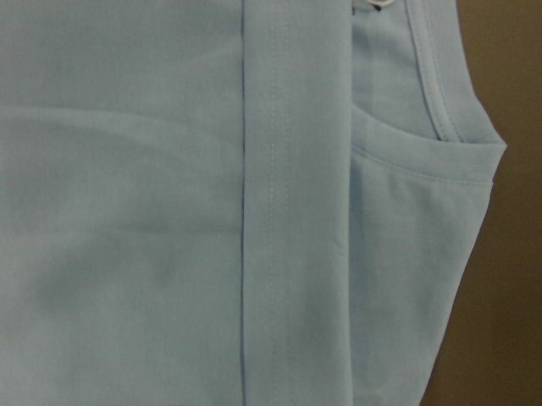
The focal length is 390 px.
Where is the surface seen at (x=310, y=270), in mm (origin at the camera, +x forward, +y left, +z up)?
(172, -17, -30)

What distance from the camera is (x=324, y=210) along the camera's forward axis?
0.173m

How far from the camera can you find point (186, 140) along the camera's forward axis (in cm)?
17.1

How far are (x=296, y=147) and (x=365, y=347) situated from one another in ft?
0.306

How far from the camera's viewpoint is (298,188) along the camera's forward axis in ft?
0.569

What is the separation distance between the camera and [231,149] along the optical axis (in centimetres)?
17.2

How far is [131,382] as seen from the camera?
6.49 inches

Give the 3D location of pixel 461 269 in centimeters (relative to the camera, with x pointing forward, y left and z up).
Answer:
(17.6, -8.5, -3.1)

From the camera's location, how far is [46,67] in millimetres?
169

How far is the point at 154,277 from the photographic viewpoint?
16.8cm

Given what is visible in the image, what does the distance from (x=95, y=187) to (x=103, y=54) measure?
0.192 ft

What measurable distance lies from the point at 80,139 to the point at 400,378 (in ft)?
0.572

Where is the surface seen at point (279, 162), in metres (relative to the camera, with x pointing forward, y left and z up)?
(0.174, -0.003, 0.017)

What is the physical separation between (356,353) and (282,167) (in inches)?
3.48

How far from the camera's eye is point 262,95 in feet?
0.571

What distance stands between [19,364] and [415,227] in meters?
0.179

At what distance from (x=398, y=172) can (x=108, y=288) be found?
0.136 meters

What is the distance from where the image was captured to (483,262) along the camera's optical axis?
18.0 centimetres
